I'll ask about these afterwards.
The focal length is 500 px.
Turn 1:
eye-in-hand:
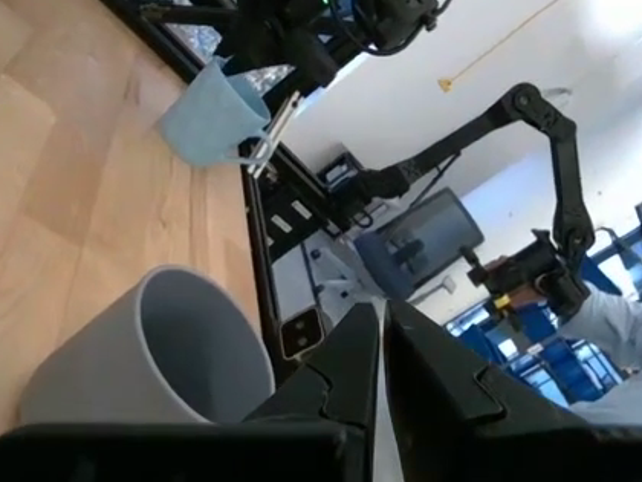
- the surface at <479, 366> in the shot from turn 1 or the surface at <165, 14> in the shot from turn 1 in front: the surface at <479, 366> in the shot from turn 1
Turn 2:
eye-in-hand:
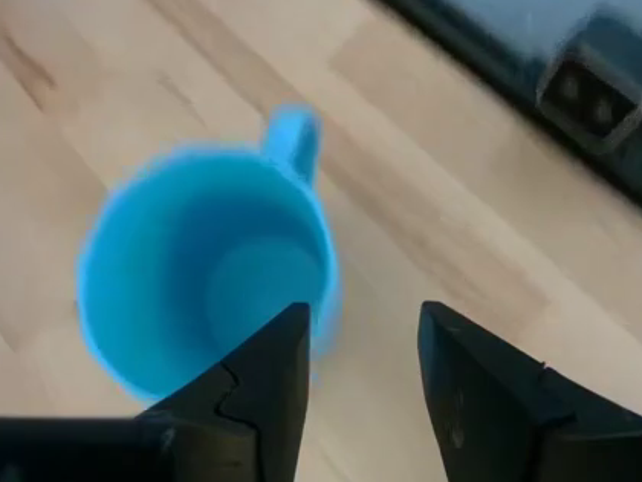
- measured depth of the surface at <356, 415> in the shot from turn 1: 0.060 m
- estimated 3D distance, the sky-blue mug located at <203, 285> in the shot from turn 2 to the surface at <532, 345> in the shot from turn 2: 0.162 m
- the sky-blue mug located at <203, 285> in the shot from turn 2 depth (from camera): 0.252 m
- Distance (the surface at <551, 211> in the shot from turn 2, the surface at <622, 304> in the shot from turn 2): 0.054 m
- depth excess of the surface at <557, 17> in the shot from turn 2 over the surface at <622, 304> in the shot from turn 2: 0.036 m
